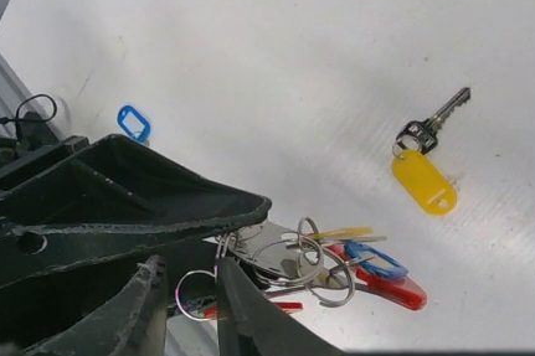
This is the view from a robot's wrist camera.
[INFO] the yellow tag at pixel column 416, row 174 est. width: 2.1 cm
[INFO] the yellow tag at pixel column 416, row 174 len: 4.6 cm
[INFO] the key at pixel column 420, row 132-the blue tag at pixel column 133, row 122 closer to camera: the key
